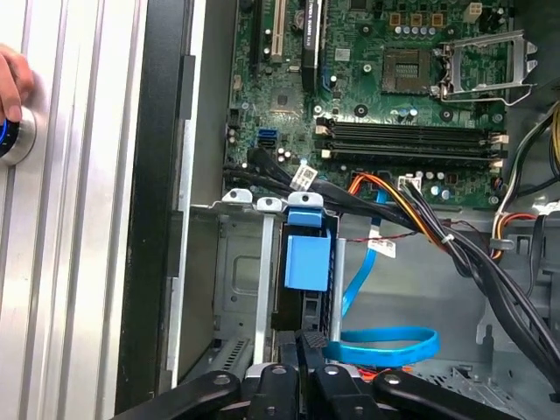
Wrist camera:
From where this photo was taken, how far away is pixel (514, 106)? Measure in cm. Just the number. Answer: 30.7
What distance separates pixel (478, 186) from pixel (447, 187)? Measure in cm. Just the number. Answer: 2.7
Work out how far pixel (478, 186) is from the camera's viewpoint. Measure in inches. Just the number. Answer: 11.8
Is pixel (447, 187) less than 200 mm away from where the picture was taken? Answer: no
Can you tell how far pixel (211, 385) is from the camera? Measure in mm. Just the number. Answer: 104
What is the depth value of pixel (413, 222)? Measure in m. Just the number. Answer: 0.254
